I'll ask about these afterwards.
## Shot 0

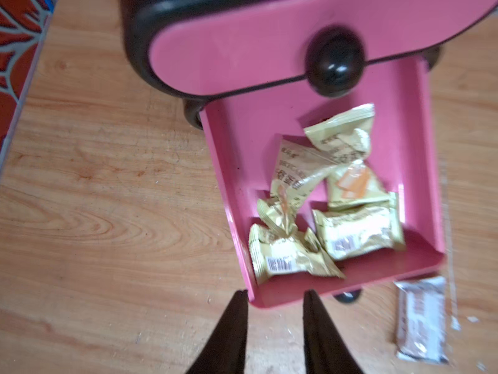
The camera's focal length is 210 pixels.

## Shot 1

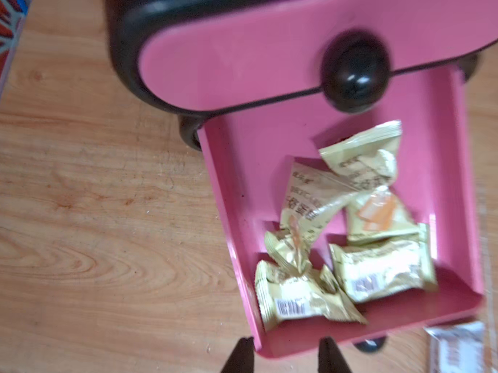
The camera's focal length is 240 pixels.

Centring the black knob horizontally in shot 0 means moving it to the left.
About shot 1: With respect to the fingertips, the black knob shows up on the right side of the frame.
